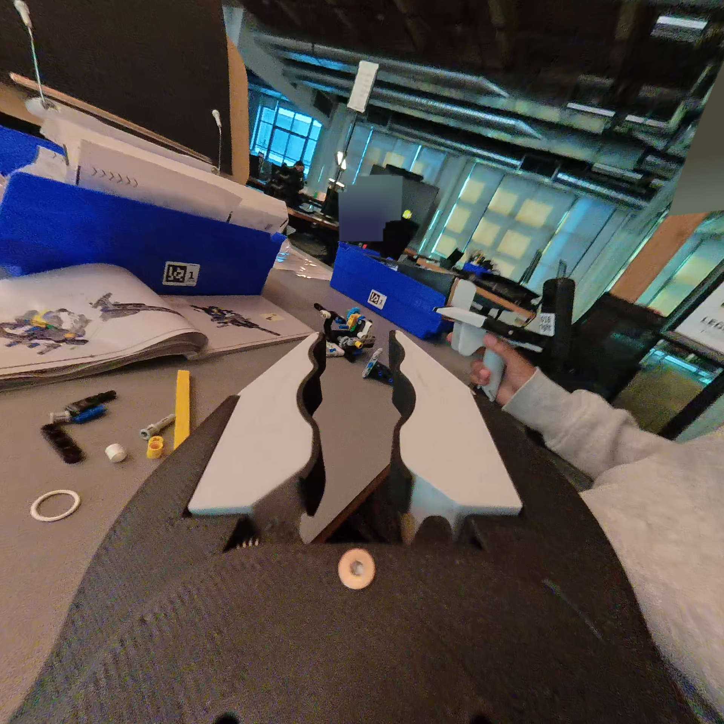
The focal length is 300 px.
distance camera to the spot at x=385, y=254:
9.1 ft.
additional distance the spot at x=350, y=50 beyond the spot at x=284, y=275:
13.6 ft.
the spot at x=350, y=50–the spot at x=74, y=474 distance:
22.3 ft.
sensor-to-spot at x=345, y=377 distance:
1.2 ft.
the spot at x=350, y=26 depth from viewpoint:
14.6 ft.
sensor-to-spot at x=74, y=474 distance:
0.5 ft.
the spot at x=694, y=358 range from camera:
12.5 ft.
